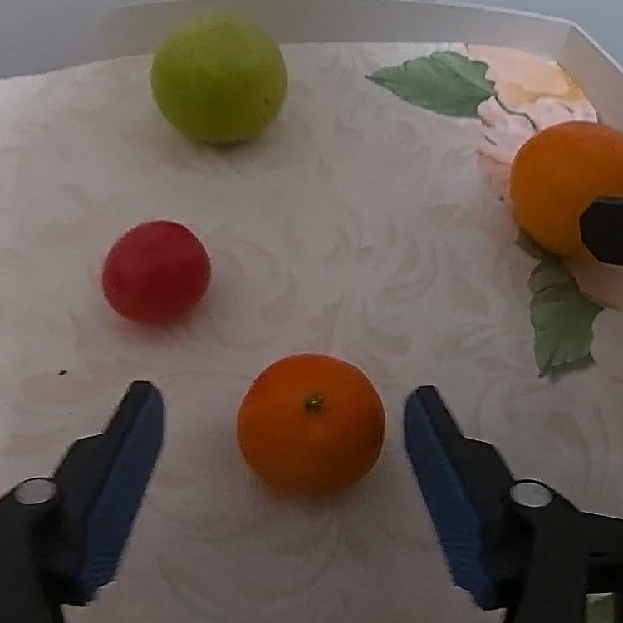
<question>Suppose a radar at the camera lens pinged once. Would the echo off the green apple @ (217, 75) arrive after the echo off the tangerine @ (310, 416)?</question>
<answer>Yes</answer>
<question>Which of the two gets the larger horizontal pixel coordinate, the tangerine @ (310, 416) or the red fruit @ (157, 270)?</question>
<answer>The tangerine</answer>
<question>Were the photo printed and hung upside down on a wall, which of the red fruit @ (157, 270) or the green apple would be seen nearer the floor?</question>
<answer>The green apple</answer>
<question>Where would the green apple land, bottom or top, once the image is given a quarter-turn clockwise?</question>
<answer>Top</answer>
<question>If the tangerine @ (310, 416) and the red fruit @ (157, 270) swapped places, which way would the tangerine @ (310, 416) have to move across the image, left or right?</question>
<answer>Left</answer>
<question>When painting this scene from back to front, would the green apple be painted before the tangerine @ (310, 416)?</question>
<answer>Yes</answer>
